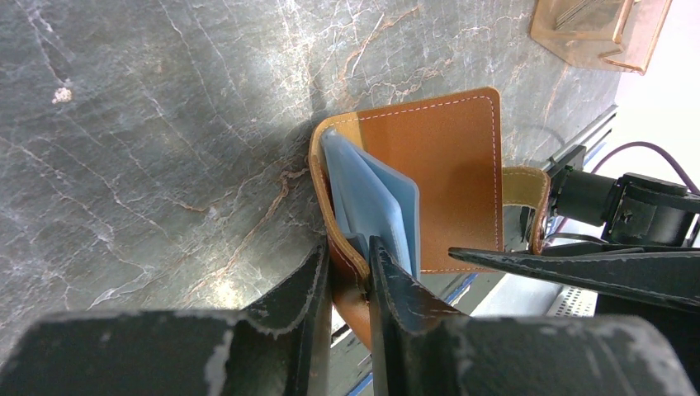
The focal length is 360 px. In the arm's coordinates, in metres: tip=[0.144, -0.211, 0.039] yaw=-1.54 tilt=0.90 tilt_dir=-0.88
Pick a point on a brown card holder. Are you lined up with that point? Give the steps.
Brown card holder: pixel (431, 136)
Where the gripper would land, going straight down: (302, 219)
Error right in the image ≈ 0.040 m
Error up in the image ≈ 0.041 m
Image right, in the arm's axes = (cos(yaw), sin(yaw)) = (cos(-1.54), sin(-1.54)) = (0.031, -1.000)
Image up, in the arm's axes = (-sin(yaw), cos(yaw)) = (1.000, 0.031)
Move = error right × image right + error up × image up = 0.040 × (0.031, -1.000) + 0.041 × (1.000, 0.031) = (0.042, -0.039) m
Goal = tip + move = (0.144, -0.211) + (0.042, -0.039) = (0.186, -0.250) m
Length of the move = √(0.042² + (-0.039)²) = 0.057 m
Lined up (within 0.02 m)? 0.057 ≥ 0.02, so no
